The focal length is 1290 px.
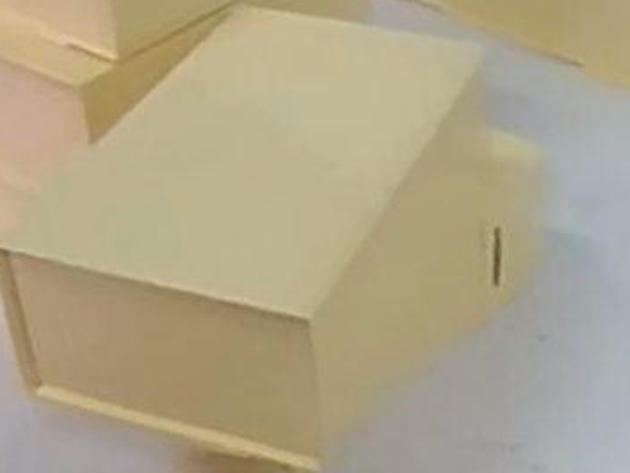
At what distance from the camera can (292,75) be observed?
1.469ft

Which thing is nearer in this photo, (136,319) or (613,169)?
(136,319)

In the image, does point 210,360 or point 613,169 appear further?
point 613,169

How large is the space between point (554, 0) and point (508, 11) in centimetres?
2.9

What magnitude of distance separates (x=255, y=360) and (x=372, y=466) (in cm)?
11.2

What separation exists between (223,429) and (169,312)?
0.042 m

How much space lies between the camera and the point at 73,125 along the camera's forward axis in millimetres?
461

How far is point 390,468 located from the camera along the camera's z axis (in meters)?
0.459

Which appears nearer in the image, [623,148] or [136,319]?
[136,319]

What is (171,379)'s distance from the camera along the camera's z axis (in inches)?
15.08

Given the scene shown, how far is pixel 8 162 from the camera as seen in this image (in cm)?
49.8

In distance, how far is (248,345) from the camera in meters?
0.362

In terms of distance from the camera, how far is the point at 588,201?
0.616m

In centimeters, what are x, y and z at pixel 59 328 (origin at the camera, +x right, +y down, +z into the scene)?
(-7.6, 2.7, 39.2)

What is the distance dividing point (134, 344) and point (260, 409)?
41 millimetres

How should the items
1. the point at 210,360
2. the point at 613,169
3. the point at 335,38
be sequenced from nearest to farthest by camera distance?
1. the point at 210,360
2. the point at 335,38
3. the point at 613,169

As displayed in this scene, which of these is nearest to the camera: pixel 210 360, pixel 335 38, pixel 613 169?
pixel 210 360

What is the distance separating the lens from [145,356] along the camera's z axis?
382 millimetres

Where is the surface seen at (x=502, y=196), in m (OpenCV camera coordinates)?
(0.076, -0.016, 0.518)

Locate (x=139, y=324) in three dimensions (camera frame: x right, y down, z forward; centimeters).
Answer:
(-5.0, 2.5, 37.4)

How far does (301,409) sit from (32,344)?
0.091 meters

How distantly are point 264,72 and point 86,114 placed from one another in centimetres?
6.4

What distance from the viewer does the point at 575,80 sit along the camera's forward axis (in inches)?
26.94
